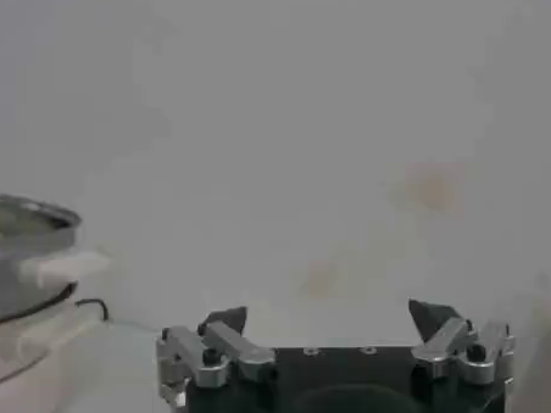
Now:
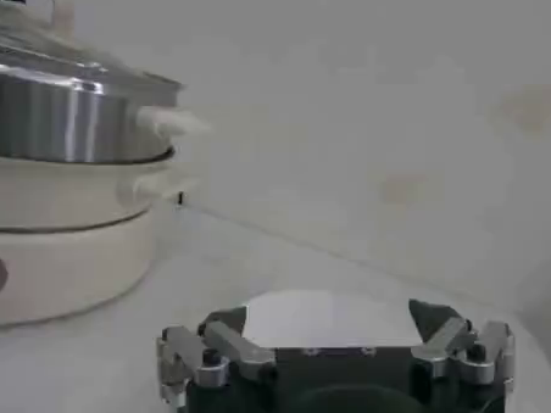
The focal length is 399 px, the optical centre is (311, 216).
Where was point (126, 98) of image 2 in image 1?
[8, 258]
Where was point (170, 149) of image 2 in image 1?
[69, 285]
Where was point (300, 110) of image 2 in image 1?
[221, 216]
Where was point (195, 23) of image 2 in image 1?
[113, 145]
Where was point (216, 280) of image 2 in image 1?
[136, 409]
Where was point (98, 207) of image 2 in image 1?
out of view
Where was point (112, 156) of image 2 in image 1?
[0, 311]
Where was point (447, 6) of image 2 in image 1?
[343, 114]
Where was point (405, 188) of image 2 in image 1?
[329, 279]
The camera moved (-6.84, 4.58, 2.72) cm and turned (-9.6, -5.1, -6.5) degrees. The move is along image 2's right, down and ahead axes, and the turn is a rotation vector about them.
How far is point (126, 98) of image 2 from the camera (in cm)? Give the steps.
Same point in image 1: (8, 258)
Lens distortion: small
Corrected for the turn = (8, 258) rotated by (9.6, 5.1, 6.5) degrees = (61, 160)
Disparity in x = 61 - 126 = -65 px
Pixels from centre = 61 - 311 = -250 px
Depth = (focal length * move right - pixels from centre * move ahead) / disparity = (399 * (-6.84) - (-250) * 2.72) / (-65) = (-2729.16 - (-680)) / (-65) = -2049.16 / (-65) = 31.5 cm
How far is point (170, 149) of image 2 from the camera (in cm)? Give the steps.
Same point in image 1: (69, 285)
Lens distortion: small
Corrected for the turn = (69, 285) rotated by (9.6, 5.1, 6.5) degrees = (115, 192)
Disparity in x = 115 - 170 = -55 px
Pixels from centre = 115 - 311 = -196 px
Depth = (focal length * move right - pixels from centre * move ahead) / disparity = (399 * (-6.84) - (-196) * 2.72) / (-55) = (-2729.16 - (-533.12)) / (-55) = -2196.04 / (-55) = 39.9 cm
